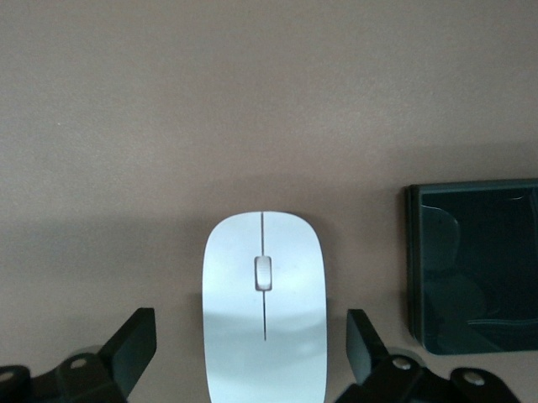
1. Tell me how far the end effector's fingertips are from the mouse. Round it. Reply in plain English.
0.03 metres away.
